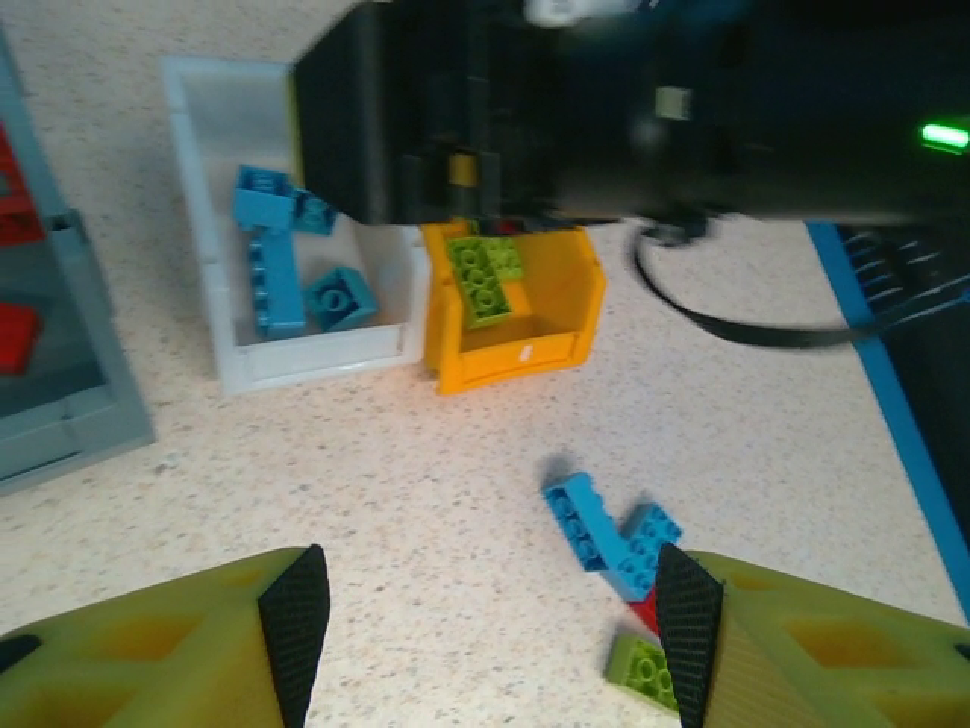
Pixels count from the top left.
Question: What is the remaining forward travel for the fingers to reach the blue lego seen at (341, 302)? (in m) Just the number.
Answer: 0.277

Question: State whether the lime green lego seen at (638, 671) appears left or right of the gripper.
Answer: right

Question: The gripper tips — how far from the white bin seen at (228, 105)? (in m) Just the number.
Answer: 0.351

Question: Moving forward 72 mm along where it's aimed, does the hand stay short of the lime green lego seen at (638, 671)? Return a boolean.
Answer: true

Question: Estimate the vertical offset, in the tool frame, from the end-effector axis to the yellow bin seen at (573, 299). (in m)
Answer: 0.075 down

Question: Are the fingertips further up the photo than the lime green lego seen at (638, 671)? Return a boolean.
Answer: true

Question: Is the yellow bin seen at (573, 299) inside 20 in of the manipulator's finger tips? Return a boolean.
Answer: true

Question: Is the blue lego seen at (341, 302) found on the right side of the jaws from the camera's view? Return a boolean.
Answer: false

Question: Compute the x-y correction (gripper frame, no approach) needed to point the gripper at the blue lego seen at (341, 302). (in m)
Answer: 0.096 left and 0.061 down

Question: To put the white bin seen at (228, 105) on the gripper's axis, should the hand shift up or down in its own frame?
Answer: up

